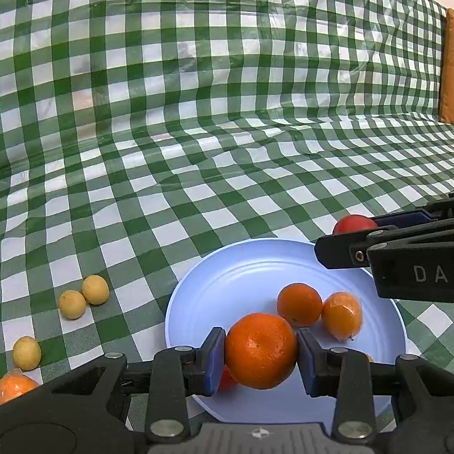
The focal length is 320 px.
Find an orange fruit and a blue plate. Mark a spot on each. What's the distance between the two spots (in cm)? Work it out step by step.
Orange fruit: pixel (260, 348), depth ≈ 12.6 cm
Blue plate: pixel (239, 280), depth ≈ 29.7 cm
Difference in the image plane ≈ 2.6 cm
Depth difference = 29.7 - 12.6 = 17.1 cm
Distance = √(difference in the image plane² + depth difference²) = √(2.6² + 17.1²) = 17.3 cm
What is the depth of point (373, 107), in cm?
72.6
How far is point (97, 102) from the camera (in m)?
0.415
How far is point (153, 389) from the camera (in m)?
0.074
